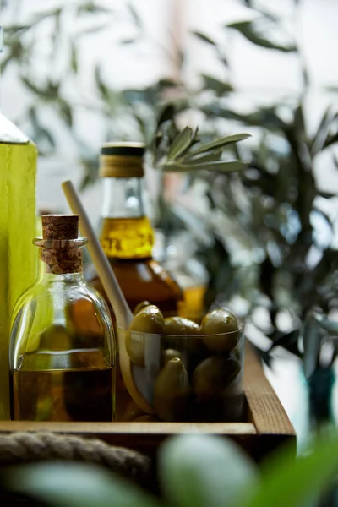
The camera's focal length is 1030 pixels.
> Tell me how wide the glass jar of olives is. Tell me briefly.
I'd say 64 millimetres.
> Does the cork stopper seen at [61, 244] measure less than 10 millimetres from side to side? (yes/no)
No.
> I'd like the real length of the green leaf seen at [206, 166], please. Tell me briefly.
Best guess, 51 millimetres.
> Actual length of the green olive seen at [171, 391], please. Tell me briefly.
I'd put the green olive seen at [171, 391] at 33 millimetres.
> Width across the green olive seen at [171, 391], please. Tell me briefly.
18 millimetres wide.
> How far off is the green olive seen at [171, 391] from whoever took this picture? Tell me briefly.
It's roughly 537 millimetres from the lens.
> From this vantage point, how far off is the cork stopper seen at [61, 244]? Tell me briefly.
547 millimetres from the camera.
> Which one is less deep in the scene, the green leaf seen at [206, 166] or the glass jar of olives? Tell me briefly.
The glass jar of olives is closer.
